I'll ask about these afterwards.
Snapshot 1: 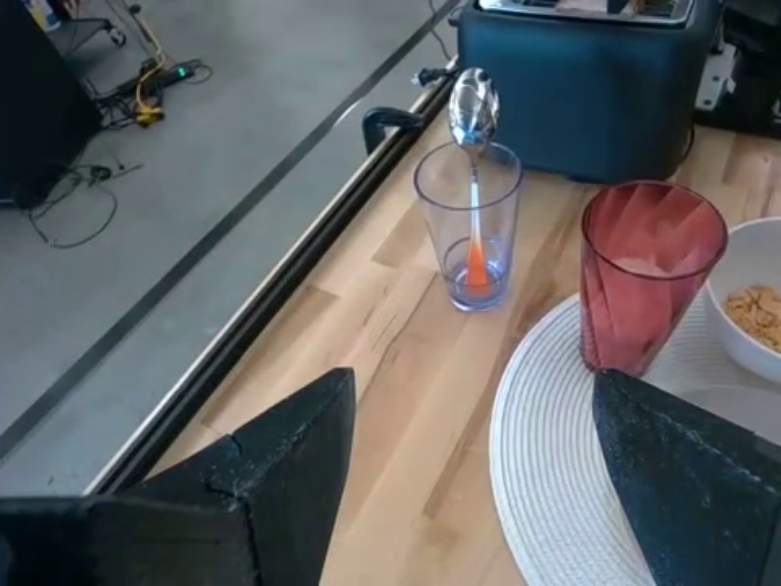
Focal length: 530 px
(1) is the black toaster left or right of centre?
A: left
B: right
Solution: B
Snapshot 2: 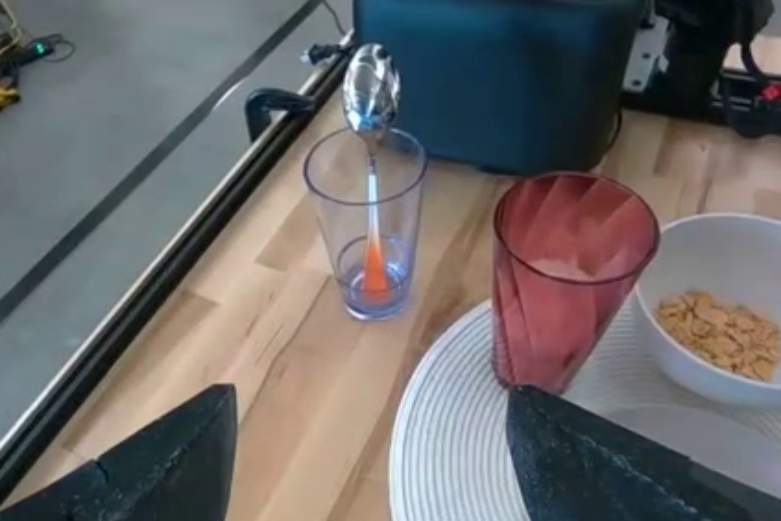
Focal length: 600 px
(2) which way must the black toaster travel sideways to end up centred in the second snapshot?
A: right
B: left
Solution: B
